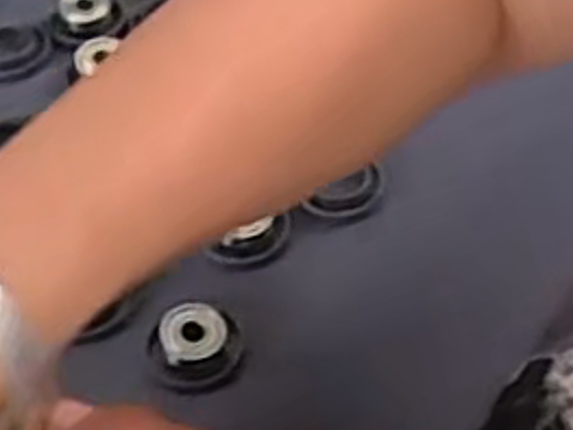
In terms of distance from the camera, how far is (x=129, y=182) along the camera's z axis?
29.8 cm

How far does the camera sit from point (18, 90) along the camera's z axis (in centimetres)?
54.1

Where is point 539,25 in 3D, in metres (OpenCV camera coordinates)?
(0.075, -0.056, 0.374)

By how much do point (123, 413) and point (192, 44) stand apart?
0.104m

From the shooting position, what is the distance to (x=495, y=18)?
368 millimetres

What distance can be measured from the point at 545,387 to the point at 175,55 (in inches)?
9.95

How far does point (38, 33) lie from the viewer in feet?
1.852

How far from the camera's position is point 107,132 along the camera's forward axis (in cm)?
30.4

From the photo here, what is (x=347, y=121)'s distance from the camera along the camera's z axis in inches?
13.67

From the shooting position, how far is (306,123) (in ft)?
1.098

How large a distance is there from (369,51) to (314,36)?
0.77 inches

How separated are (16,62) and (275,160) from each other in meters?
0.252

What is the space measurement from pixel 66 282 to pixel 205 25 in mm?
82

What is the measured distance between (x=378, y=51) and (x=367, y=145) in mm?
30

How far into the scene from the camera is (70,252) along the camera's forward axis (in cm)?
28.6

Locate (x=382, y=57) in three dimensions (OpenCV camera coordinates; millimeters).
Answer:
(26, -43, 347)

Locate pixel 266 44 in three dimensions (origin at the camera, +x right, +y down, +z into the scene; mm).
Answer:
(-5, -43, 324)

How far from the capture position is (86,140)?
30.3 cm
